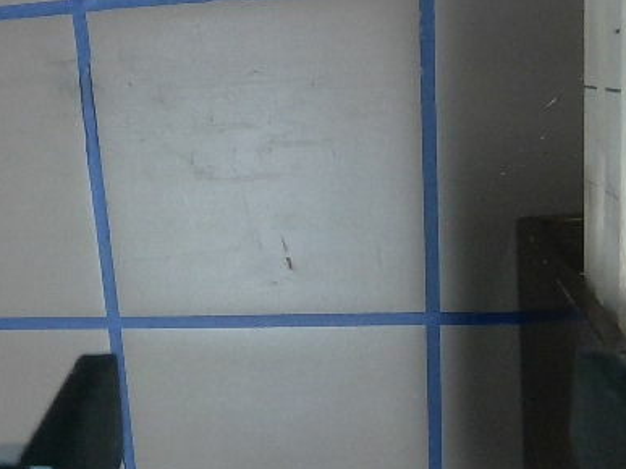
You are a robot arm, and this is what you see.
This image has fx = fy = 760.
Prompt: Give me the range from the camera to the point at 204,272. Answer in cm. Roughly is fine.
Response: 56 cm

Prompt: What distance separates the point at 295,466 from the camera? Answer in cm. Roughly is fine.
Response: 60 cm

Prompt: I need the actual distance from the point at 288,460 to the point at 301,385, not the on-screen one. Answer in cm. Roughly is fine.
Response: 6 cm

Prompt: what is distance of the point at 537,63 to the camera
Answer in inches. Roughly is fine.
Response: 19 in

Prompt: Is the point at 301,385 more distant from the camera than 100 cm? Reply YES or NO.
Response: NO

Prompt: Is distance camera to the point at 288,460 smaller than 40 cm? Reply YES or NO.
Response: NO

